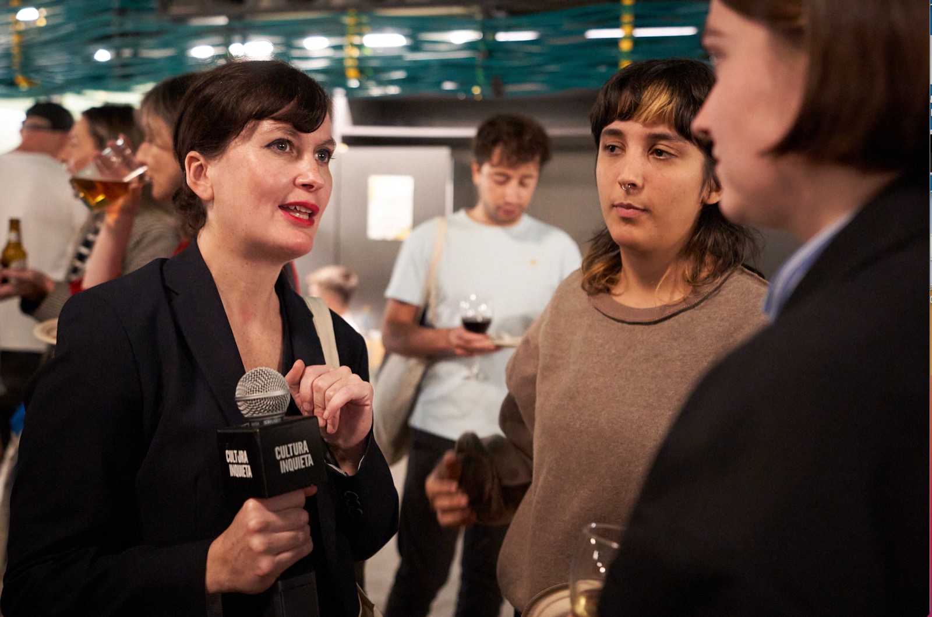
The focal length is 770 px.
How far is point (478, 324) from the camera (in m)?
2.791
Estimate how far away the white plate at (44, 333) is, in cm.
234.6
